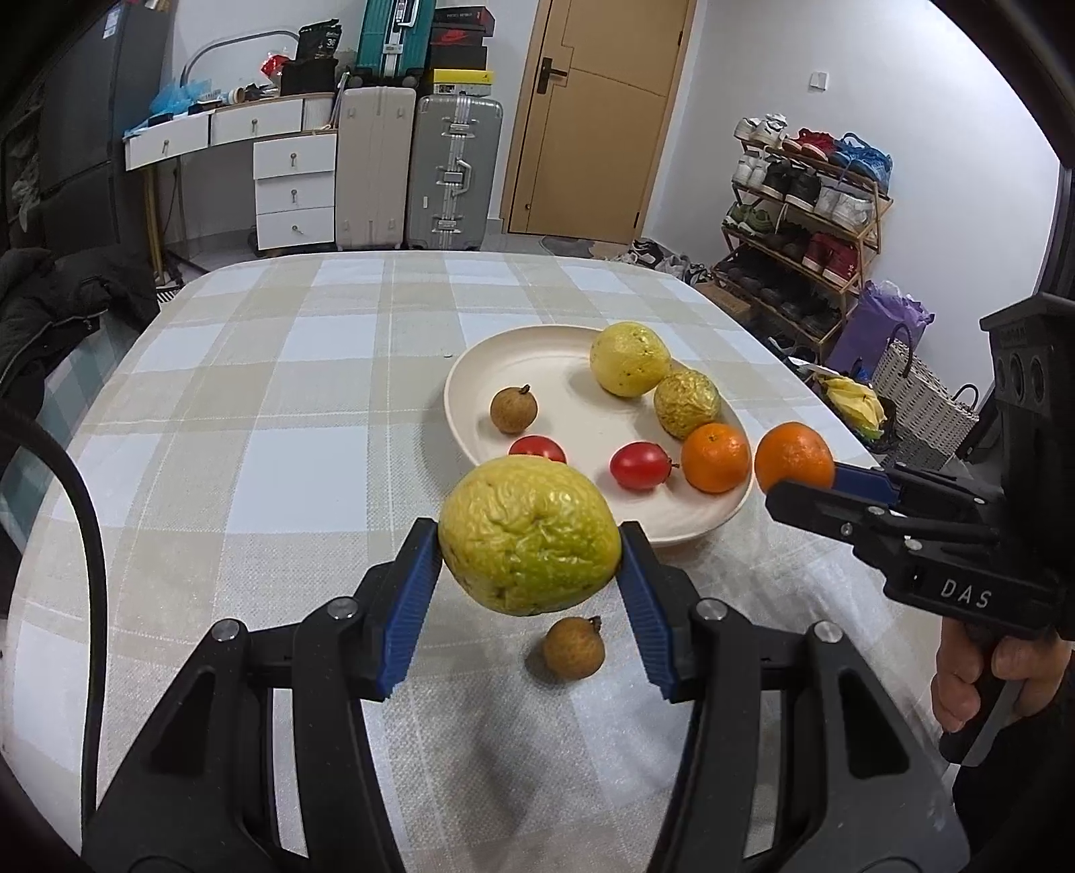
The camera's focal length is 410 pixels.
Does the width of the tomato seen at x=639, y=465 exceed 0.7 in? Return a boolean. True
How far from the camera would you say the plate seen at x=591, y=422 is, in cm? 31.2 cm.
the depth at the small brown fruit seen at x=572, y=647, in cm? 15.8 cm.
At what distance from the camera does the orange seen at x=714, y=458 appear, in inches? 9.9 in.
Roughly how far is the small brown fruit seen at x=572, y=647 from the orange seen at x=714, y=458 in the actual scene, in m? 0.158 m.
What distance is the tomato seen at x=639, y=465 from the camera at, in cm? 25.1 cm.
